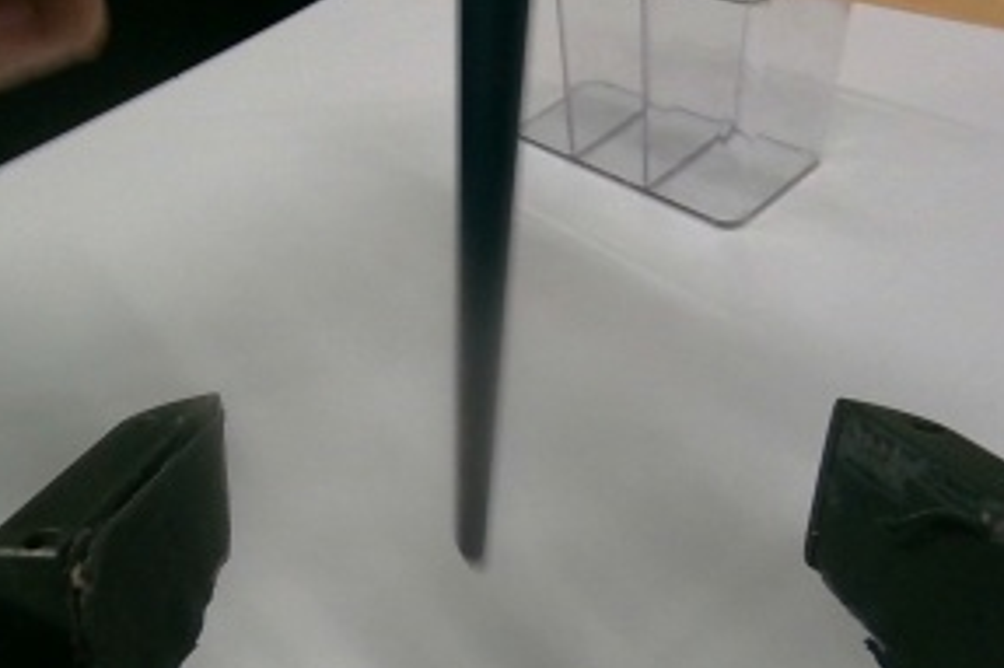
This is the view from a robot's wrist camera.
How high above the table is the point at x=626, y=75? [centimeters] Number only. 5.0
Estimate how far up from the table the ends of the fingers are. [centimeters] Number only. 10.7
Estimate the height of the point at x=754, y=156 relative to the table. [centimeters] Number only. 2.4
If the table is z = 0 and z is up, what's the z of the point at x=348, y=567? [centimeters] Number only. 0.0
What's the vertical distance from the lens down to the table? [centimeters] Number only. 19.7
